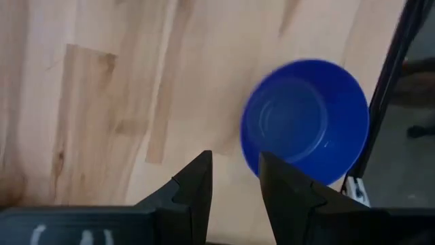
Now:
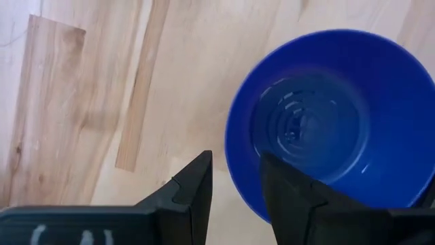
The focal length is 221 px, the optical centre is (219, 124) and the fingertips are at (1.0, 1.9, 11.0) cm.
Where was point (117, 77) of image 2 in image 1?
[144, 92]
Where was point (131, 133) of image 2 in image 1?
[158, 134]
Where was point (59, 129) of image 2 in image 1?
[96, 136]
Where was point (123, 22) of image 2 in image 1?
[147, 48]
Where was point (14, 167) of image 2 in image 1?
[58, 170]
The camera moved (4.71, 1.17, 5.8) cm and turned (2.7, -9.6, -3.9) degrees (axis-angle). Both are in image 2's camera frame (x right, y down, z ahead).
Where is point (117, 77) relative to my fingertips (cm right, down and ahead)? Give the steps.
In image 1: (144, 92)
Lens distortion: small
With the camera's turn undone = (144, 92) rotated by (-2.7, 9.6, 3.9) degrees = (186, 100)
Disparity in x = 186 − 117 = 69 px
Pixels from centre = 186 − 219 = -33 px
Depth = (focal length × move right − pixels from centre × move ahead) ÷ disparity = (221 × 4.71 − (-33) × 5.8) ÷ 69 = (1040.91 − (-191.4)) ÷ 69 = 1232.31 ÷ 69 = 17.9 cm
Right of the camera = (x − centre x) × depth ÷ focal length = (117 − 219) × 17.9 ÷ 221 = -8.3 cm
Down from the camera = (y − centre y) × depth ÷ focal length = (77 − 124) × 17.9 ÷ 221 = -3.8 cm
From the fingertips = (right, down, depth) − fingertips = (-8.3, -3.8, 17.9) − (1.0, 1.9, 11.0) = (-9.3, -5.7, 6.9) cm
Would the fingertips close on that exact spot? no
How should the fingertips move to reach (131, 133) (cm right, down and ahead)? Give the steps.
In image 1: (158, 134)
Lens distortion: small
With the camera's turn undone = (158, 134) rotated by (-2.7, 9.6, 3.9) degrees = (195, 141)
Disparity in x = 195 − 131 = 64 px
Pixels from centre = 195 − 219 = -24 px
Depth = (focal length × move right − pixels from centre × move ahead) ÷ disparity = (221 × 4.71 − (-24) × 5.8) ÷ 64 = (1040.91 − (-139.2)) ÷ 64 = 1180.11 ÷ 64 = 18.4 cm
Right of the camera = (x − centre x) × depth ÷ focal length = (131 − 219) × 18.4 ÷ 221 = -7.3 cm
Down from the camera = (y − centre y) × depth ÷ focal length = (133 − 124) × 18.4 ÷ 221 = 0.7 cm
From the fingertips = (right, down, depth) − fingertips = (-7.3, 0.7, 18.4) − (1.0, 1.9, 11.0) = (-8.3, -1.2, 7.4) cm
Would the fingertips close on that exact spot? no
